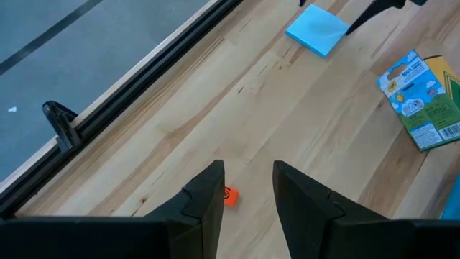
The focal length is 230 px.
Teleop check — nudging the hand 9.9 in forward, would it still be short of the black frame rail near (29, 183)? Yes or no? No
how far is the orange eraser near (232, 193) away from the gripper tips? 7.7 in
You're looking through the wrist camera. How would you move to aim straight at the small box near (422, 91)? Right by 9.1 in / up by 0.2 in
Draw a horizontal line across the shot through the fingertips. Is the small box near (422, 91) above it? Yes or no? Yes
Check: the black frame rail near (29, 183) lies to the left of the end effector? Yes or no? Yes
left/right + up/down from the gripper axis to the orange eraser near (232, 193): Left by 0.4 in / down by 4.7 in
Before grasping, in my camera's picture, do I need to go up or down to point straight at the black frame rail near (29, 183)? Down
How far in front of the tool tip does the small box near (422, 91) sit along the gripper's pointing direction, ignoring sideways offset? 7.7 in
